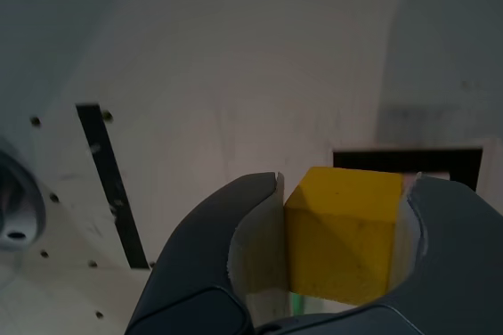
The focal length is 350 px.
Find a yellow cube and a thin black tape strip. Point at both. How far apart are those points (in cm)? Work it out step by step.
Yellow cube: at (341, 272), depth ≈ 11.6 cm
Thin black tape strip: at (90, 111), depth ≈ 26.1 cm
Offset across the image ≈ 19.1 cm
Depth offset = 26.1 - 11.6 = 14.5 cm
Distance = √(offset across the image² + depth offset²) = √(19.1² + 14.5²) = 24.0 cm
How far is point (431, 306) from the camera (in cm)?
6.2
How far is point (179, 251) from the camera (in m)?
0.085
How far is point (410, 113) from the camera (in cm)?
22.4
